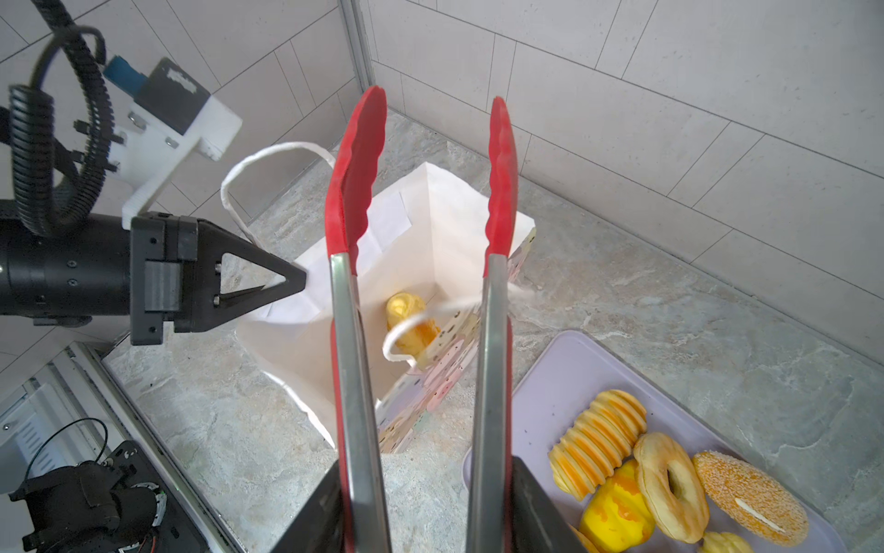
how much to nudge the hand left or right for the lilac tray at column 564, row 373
Maybe 20.8 cm to the right.
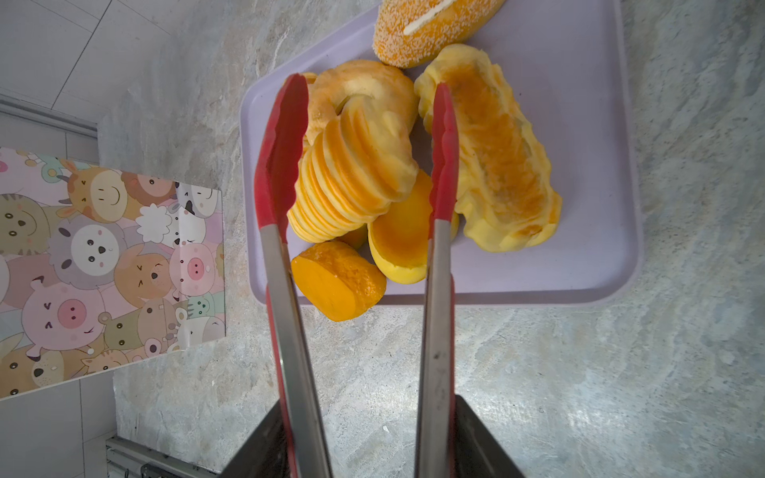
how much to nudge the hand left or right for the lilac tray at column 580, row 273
Maybe 15.1 cm to the right.
